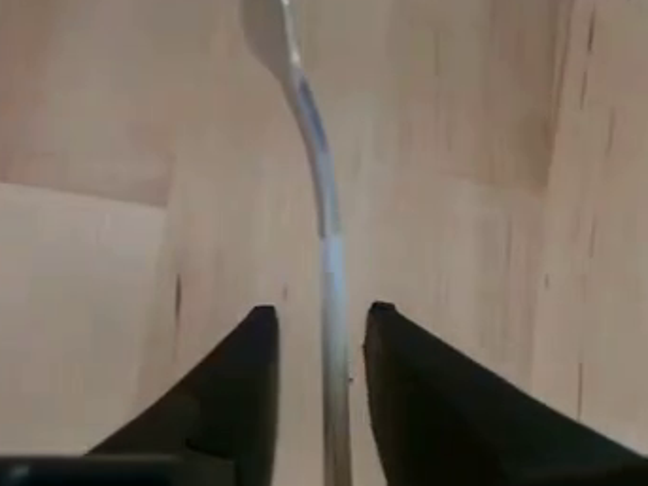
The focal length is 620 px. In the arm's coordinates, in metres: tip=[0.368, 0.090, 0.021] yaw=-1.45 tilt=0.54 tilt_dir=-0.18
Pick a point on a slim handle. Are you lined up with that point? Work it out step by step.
Slim handle: pixel (320, 203)
Spot straight below the gripper: (293, 326)
Offset right in the picture ≈ 0.006 m
Offset up in the picture ≈ 0.028 m
Picture right, in the arm's axes = (cos(yaw), sin(yaw)) = (cos(-1.45), sin(-1.45)) = (0.121, -0.993)
Picture up, in the arm's axes = (-sin(yaw), cos(yaw)) = (0.993, 0.121)
Move = offset right · picture right + offset up · picture up = 0.006 · (0.121, -0.993) + 0.028 · (0.993, 0.121) = (0.029, -0.003) m
Goal = tip + move = (0.368, 0.090) + (0.029, -0.003) = (0.397, 0.087) m
Length of the move = √(0.029² + (-0.003)²) = 0.029 m
Lined up (within 0.02 m)? 0.029 ≥ 0.02, so no
